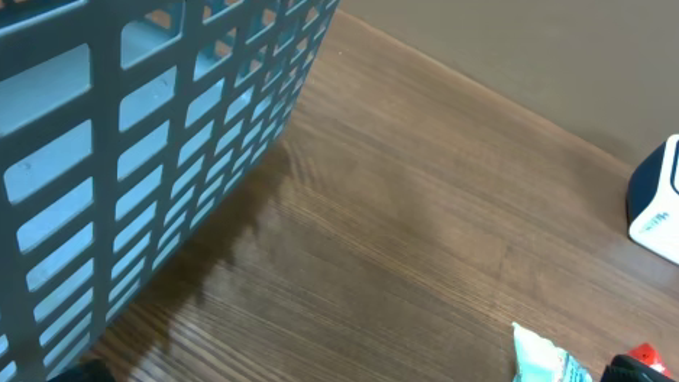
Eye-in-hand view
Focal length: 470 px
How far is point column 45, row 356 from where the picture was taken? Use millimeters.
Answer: I'd say 194 mm.
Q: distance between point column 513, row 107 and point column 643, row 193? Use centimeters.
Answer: Just about 19.5 cm.
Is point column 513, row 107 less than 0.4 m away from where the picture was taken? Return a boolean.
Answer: False
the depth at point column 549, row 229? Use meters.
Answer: Maybe 0.476 m.
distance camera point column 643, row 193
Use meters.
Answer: Maybe 0.514 m.
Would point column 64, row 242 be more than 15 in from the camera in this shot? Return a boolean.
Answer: False
